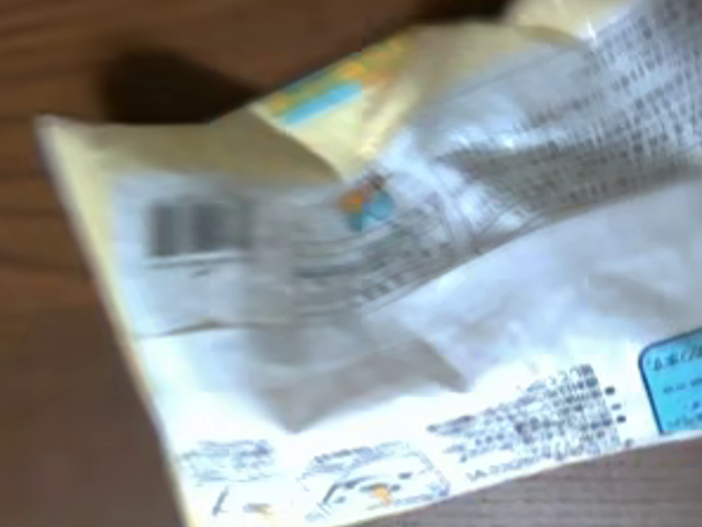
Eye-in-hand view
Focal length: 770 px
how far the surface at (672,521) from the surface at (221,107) 16.9 centimeters
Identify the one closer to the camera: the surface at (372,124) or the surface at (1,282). the surface at (372,124)
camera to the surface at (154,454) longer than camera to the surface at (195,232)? yes
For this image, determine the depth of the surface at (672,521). 20.1 centimeters
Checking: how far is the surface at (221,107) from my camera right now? 22.2 centimeters
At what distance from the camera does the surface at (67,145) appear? 19.8 centimeters
